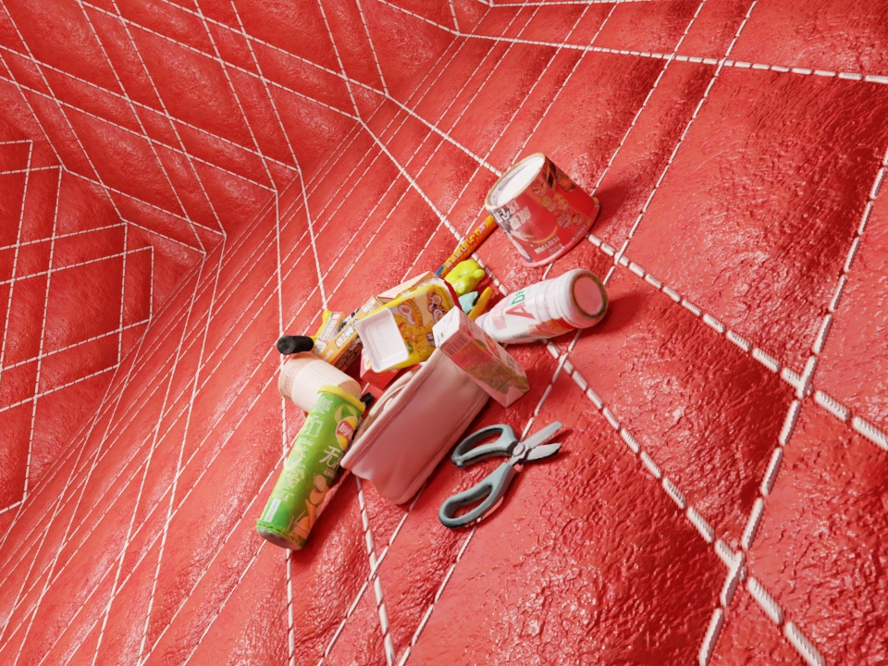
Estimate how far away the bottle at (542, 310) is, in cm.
103.5
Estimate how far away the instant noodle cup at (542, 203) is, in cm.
119.4
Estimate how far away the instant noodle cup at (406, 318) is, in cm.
116.5
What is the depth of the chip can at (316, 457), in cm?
114.7
